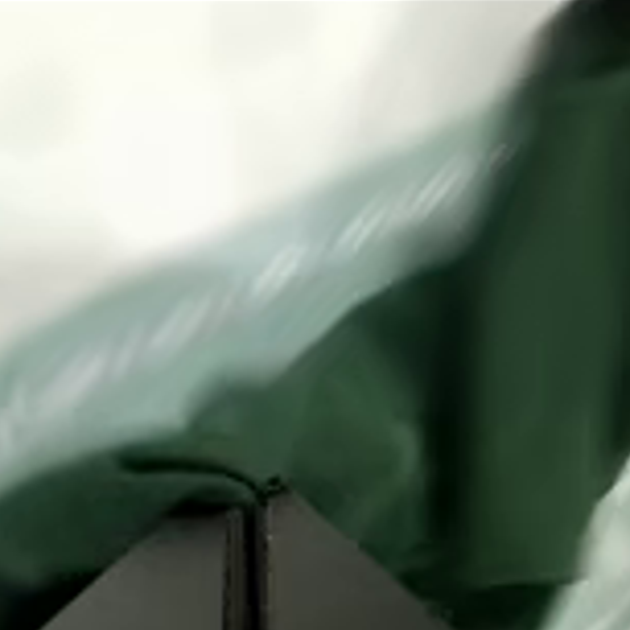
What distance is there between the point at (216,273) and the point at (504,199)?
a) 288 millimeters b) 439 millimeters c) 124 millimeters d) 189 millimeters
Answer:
c)
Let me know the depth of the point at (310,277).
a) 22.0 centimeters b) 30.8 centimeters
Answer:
b)
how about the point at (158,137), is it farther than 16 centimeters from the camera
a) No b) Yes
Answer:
b)
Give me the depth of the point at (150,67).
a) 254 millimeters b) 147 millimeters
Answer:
a)
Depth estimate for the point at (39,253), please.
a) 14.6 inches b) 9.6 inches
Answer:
b)
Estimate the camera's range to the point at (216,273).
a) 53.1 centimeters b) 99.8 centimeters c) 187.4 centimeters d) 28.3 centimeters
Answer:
d)
